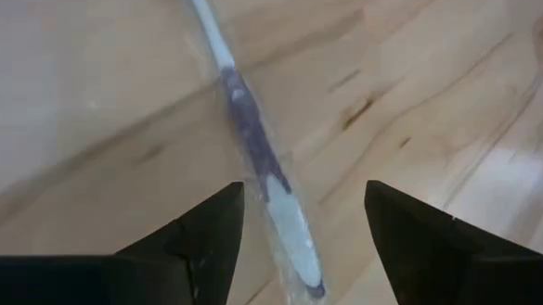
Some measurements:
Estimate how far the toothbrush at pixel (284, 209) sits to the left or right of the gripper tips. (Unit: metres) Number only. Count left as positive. 0.009
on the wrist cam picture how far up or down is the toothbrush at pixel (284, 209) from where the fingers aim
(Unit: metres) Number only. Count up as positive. -0.026
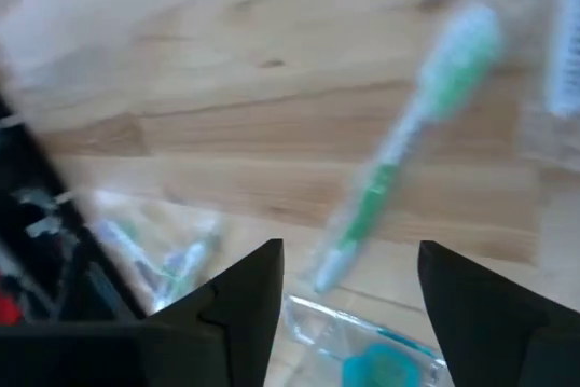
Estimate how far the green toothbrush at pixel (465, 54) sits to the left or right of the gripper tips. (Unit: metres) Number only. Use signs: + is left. -0.036
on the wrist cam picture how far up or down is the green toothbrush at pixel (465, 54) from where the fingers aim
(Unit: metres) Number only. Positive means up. 0.059
